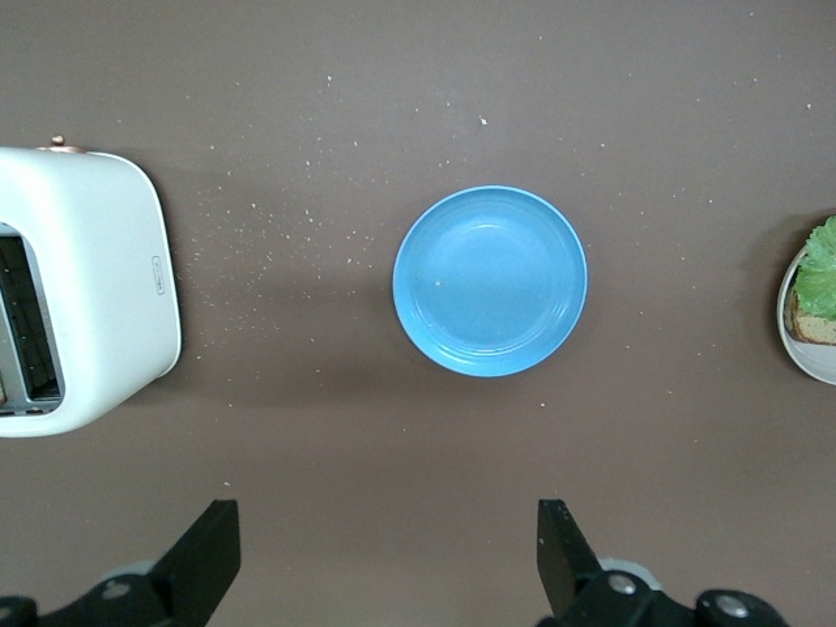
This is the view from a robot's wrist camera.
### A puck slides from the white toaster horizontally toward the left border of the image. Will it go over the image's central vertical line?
No

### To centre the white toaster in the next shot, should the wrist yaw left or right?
Left

